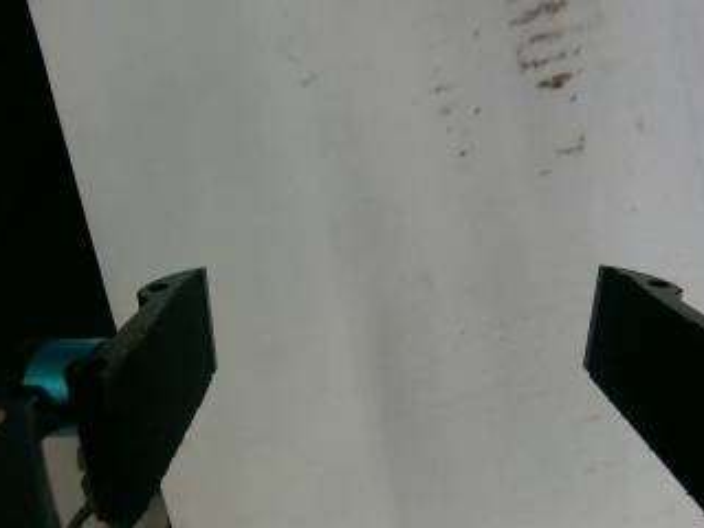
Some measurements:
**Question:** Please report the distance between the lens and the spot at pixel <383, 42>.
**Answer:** 227 millimetres

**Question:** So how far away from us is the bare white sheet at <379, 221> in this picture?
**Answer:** 233 millimetres

